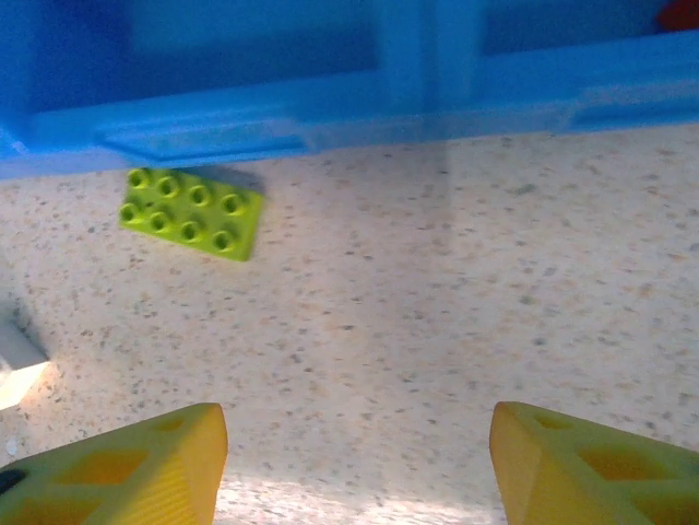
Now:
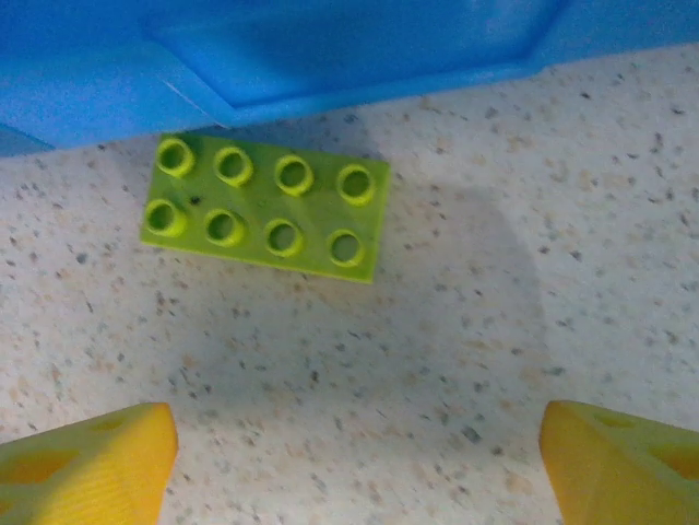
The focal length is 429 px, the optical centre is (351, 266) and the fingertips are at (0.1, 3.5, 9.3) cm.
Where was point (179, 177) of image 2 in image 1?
[140, 190]
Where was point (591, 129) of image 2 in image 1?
[387, 178]
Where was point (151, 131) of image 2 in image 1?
[122, 167]
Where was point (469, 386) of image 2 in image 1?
[297, 330]
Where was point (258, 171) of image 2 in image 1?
[181, 191]
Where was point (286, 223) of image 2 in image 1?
[192, 224]
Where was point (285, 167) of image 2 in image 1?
[195, 191]
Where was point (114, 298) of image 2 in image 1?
[107, 255]
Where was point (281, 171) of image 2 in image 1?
[193, 193]
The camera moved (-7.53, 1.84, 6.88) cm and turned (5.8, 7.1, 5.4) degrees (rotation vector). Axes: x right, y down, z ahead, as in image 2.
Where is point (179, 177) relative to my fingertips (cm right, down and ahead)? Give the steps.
Same point in image 1: (140, 190)
Lens distortion: small
With the camera's turn undone = (140, 190) rotated by (-5.8, -7.1, -5.4) degrees = (67, 254)
Parallax in x = 67 − 179 = -112 px
Pixels from centre = 67 − 351 = -284 px
Depth = (focal length × move right − pixels from centre × move ahead) ÷ parallax = (429 × (-7.53) − (-284) × 6.88) ÷ (-112) = (-3230.37 − (-1953.92)) ÷ (-112) = -1276.45 ÷ (-112) = 11.4 cm
Right of the camera = (x − centre x) × depth ÷ focal length = (179 − 351) × 11.4 ÷ 429 = -4.6 cm
Down from the camera = (y − centre y) × depth ÷ focal length = (177 − 266) × 11.4 ÷ 429 = -2.4 cm
From the fingertips = (right, down, depth) − fingertips = (-4.6, -2.4, 11.4) − (0.1, 3.5, 9.3) = (-4.7, -5.9, 2.1) cm
If I closed now, would that point be between the fingertips? no
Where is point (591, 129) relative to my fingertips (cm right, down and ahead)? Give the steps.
Same point in image 1: (387, 178)
Lens distortion: small
With the camera's turn undone = (387, 178) rotated by (-5.8, -7.1, -5.4) degrees = (327, 222)
Parallax in x = 327 − 591 = -264 px
Pixels from centre = 327 − 351 = -24 px
Depth = (focal length × move right − pixels from centre × move ahead) ÷ parallax = (429 × (-7.53) − (-24) × 6.88) ÷ (-264) = (-3230.37 − (-165.12)) ÷ (-264) = -3065.25 ÷ (-264) = 11.6 cm
Right of the camera = (x − centre x) × depth ÷ focal length = (591 − 351) × 11.6 ÷ 429 = 6.5 cm
Down from the camera = (y − centre y) × depth ÷ focal length = (129 − 266) × 11.6 ÷ 429 = -3.7 cm
From the fingertips = (right, down, depth) − fingertips = (6.5, -3.7, 11.6) − (0.1, 3.5, 9.3) = (6.4, -7.2, 2.3) cm
If I closed now, would that point be between the fingertips? no
